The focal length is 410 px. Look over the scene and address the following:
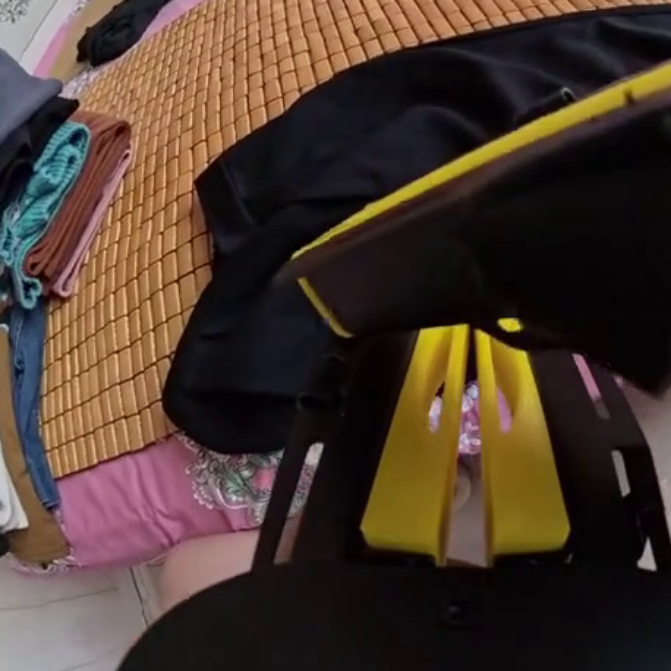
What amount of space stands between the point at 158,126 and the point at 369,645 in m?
0.80

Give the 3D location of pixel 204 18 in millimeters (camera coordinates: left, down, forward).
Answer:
(349, -666, 750)

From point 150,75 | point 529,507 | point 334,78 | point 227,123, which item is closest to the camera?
point 529,507

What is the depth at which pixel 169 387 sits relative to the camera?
42.8 centimetres

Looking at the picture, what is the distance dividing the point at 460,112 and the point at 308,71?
0.28 metres

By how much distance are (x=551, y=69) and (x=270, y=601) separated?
21.21 inches

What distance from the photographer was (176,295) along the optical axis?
52.0cm

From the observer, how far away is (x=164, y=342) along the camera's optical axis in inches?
20.12

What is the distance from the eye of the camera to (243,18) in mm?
677

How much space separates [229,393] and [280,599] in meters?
0.35

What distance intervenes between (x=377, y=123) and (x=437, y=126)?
0.09 meters

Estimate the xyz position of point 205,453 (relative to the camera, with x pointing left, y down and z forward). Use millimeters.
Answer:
(148, 129, 456)

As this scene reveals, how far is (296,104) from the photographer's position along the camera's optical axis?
1.581 ft

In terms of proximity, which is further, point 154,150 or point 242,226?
point 154,150

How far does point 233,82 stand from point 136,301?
1.217 feet

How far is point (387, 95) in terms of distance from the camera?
17.56 inches

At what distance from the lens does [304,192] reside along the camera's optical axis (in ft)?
1.32

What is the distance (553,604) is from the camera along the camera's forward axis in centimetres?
4.5

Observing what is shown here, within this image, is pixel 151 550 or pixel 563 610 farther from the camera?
pixel 151 550

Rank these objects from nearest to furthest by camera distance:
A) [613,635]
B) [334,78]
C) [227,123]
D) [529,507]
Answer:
1. [613,635]
2. [529,507]
3. [334,78]
4. [227,123]

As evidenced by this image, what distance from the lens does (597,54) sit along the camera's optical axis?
0.35 meters

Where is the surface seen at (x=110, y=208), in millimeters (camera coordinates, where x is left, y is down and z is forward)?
(399, -196, 659)

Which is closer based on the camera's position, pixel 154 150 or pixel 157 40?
pixel 154 150
